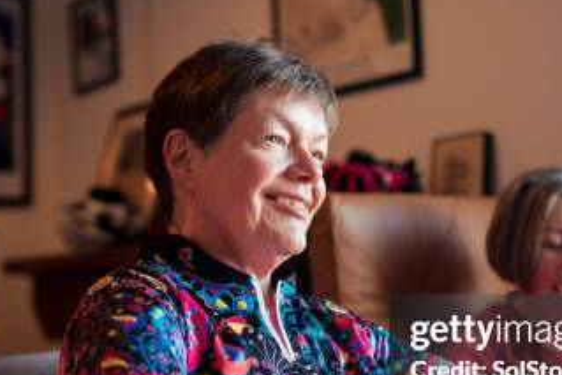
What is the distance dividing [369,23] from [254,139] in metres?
1.76

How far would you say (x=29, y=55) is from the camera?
4.36 metres

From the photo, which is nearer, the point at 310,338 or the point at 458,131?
the point at 310,338

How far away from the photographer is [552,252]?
1.84m

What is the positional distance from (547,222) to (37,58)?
305cm

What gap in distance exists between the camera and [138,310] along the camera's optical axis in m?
1.02

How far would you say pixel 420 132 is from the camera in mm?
2750

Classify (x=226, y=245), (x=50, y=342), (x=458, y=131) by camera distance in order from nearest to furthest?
1. (x=226, y=245)
2. (x=458, y=131)
3. (x=50, y=342)

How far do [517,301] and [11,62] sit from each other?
10.1ft

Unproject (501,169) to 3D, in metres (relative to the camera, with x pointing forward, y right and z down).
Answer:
(2.51, 0.56, -0.04)

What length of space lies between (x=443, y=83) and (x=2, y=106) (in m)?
2.28

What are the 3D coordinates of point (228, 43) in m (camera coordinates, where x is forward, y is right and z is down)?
(1.24, -0.07, -0.18)

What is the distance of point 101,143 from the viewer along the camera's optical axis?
4.09 meters

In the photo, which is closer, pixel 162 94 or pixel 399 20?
pixel 162 94

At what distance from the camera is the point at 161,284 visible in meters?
1.10

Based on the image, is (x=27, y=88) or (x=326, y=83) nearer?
(x=326, y=83)

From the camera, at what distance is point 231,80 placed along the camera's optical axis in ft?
3.92

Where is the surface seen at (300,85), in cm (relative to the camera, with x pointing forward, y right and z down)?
(123, 2, -13)

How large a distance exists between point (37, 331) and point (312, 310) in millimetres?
3143

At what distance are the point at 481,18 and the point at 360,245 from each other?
0.95 meters

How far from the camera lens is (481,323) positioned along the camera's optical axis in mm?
1712

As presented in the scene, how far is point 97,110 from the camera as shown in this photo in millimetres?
4127

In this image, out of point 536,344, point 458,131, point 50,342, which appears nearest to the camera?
point 536,344
